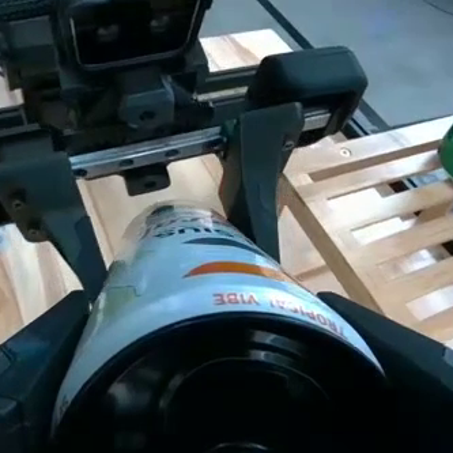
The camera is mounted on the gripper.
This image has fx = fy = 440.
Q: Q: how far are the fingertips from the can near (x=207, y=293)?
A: 4.1 centimetres
